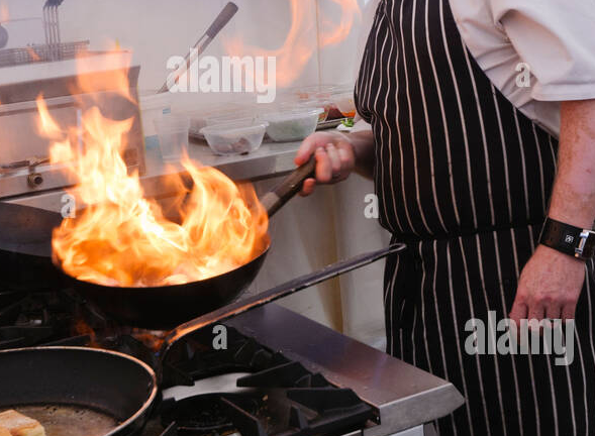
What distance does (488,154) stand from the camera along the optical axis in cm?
178

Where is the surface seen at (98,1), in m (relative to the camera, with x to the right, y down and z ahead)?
(-0.65, -0.70, 2.86)

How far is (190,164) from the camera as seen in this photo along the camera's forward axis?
7.77ft

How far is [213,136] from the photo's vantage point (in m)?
2.67

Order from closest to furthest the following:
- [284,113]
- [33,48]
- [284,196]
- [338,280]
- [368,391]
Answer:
[368,391], [284,196], [33,48], [284,113], [338,280]

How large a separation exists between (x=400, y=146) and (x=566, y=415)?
611mm

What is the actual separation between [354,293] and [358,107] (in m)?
1.42

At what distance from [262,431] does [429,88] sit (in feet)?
2.74

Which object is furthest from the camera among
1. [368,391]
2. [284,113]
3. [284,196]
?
[284,113]

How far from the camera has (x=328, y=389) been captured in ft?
4.39

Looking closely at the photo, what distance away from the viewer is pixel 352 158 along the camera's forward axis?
2.04 meters

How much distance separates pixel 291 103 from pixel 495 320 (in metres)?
1.59

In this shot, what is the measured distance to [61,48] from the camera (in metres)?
2.35

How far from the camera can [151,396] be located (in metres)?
1.22

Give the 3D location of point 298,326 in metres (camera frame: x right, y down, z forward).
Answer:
(0.00, 0.20, 1.73)

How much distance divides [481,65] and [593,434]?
766mm

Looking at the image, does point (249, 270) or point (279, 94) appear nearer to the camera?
point (249, 270)

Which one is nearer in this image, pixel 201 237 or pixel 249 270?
pixel 249 270

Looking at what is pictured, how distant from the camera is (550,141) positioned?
1805 mm

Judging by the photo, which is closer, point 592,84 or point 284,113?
point 592,84

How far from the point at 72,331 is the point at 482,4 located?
98cm

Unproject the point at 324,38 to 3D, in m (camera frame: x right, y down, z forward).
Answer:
(0.10, -0.68, 3.42)

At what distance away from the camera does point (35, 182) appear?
7.04 feet
